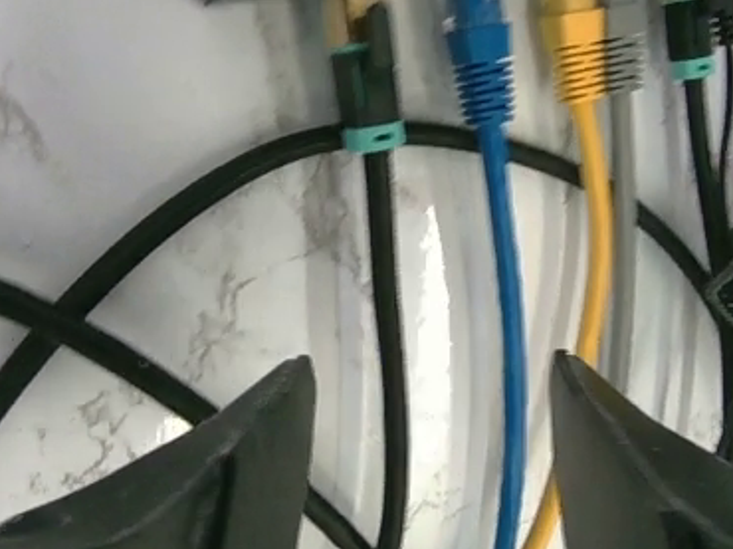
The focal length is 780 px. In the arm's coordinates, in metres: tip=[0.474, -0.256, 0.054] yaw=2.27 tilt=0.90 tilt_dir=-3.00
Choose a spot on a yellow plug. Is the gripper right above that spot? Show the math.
Yellow plug: pixel (573, 20)
Going straight down, the gripper lands at: (331, 337)
Offset right in the image: about 0.055 m
Offset up in the image: about 0.074 m
Image right, in the arm's axes = (cos(yaw), sin(yaw)) = (cos(2.27), sin(2.27)) = (-0.644, 0.765)
Image up, in the arm's axes = (-sin(yaw), cos(yaw)) = (-0.765, -0.644)
Move = offset right * image right + offset up * image up = 0.055 * (-0.644, 0.765) + 0.074 * (-0.765, -0.644) = (-0.092, -0.006) m
Target = tip + move = (0.474, -0.256) + (-0.092, -0.006) = (0.382, -0.262) m
Length of the move = sqrt((-0.092)^2 + (-0.006)^2) = 0.092 m
Lined up (within 0.02 m)? 0.092 >= 0.02, so no
